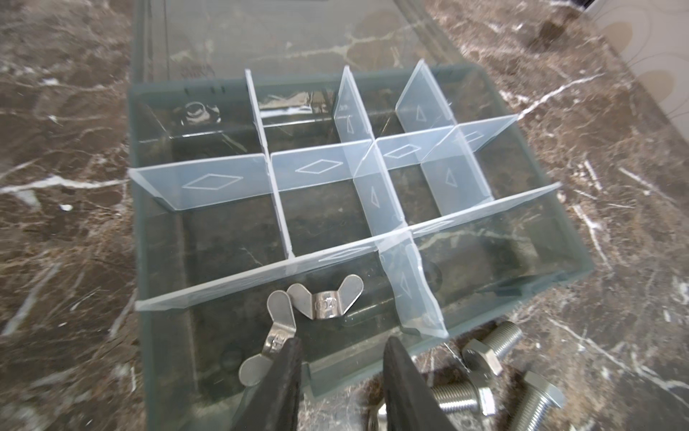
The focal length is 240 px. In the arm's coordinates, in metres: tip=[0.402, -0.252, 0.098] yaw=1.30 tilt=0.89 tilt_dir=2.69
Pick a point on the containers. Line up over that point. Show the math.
Containers: at (230, 238)
Going straight down, the gripper lands at: (316, 338)
Offset right in the picture ≈ -0.066 m
Offset up in the picture ≈ 0.064 m
Picture right, in the arm's axes = (cos(yaw), sin(yaw)) = (cos(1.30), sin(1.30)) = (0.267, 0.964)
Picture up, in the arm's axes = (-sin(yaw), cos(yaw)) = (-0.964, 0.267)
Move = offset right × picture right + offset up × picture up = -0.066 × (0.267, 0.964) + 0.064 × (-0.964, 0.267) = (-0.079, -0.047) m
Target = tip + move = (0.402, -0.252) + (-0.079, -0.047) = (0.323, -0.299) m
Distance to move = √((-0.079)² + (-0.047)²) = 0.092 m
Already lined up (within 0.02 m)? 0.092 ≥ 0.02, so no
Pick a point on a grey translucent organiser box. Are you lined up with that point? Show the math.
Grey translucent organiser box: at (529, 291)
Going straight down, the gripper lands at: (316, 338)
Offset right in the picture ≈ 0.139 m
Offset up in the picture ≈ 0.027 m
Picture right, in the arm's axes = (cos(yaw), sin(yaw)) = (cos(1.30), sin(1.30)) = (0.267, 0.964)
Picture up, in the arm's axes = (-sin(yaw), cos(yaw)) = (-0.964, 0.267)
Move = offset right × picture right + offset up × picture up = 0.139 × (0.267, 0.964) + 0.027 × (-0.964, 0.267) = (0.011, 0.141) m
Target = tip + move = (0.402, -0.252) + (0.011, 0.141) = (0.413, -0.111) m
Distance to move = √(0.011² + 0.141²) = 0.141 m
Lined up (within 0.02 m)? 0.141 ≥ 0.02, so no
